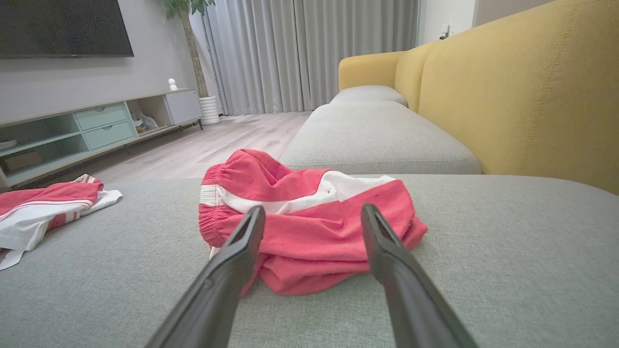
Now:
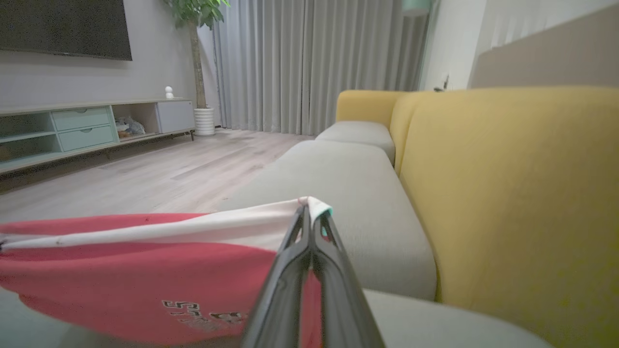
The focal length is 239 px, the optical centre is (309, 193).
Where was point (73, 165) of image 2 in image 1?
[98, 164]
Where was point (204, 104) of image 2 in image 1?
[206, 93]
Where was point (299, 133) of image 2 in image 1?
[301, 110]
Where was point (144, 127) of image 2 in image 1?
[156, 121]
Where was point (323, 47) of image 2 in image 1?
[315, 18]
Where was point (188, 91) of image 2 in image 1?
[188, 81]
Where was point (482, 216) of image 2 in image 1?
[521, 106]
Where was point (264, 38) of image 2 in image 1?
[255, 18]
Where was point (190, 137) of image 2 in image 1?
[199, 127]
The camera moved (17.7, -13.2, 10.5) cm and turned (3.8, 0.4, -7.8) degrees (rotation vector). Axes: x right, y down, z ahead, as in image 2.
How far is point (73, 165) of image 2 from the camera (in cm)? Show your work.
Match in image 1: (98, 164)
Lens distortion: too large to triangulate
Depth by eye ≈ 195.9 cm
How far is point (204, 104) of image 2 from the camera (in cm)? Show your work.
Match in image 1: (206, 93)
Lens distortion: small
Corrected for the turn = (206, 93) rotated by (-3.8, -0.4, 7.8) degrees = (220, 98)
Shift in x = 220 - 204 = 16 px
Pixels from centre = 220 - 309 = -89 px
Depth = (focal length × move right - pixels from centre × move ahead) / shift = (239 × 17.7 - (-89) × 10.5) / 16 = (4230.3 - (-934.5)) / 16 = 5164.8 / 16 = 322.8 cm
